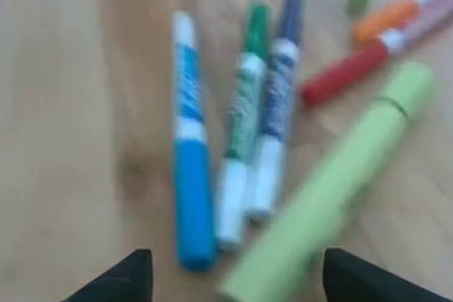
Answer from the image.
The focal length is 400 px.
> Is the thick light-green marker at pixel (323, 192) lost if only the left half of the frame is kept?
yes
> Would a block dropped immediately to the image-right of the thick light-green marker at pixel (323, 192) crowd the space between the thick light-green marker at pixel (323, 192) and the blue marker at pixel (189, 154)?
no
